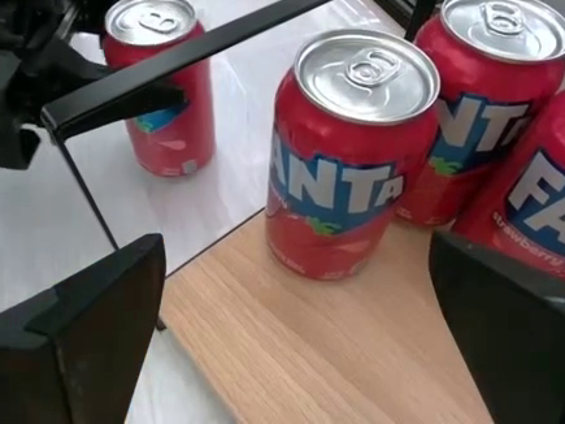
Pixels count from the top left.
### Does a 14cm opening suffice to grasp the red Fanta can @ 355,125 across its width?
Yes.

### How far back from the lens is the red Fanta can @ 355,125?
Looks like 14.9cm.

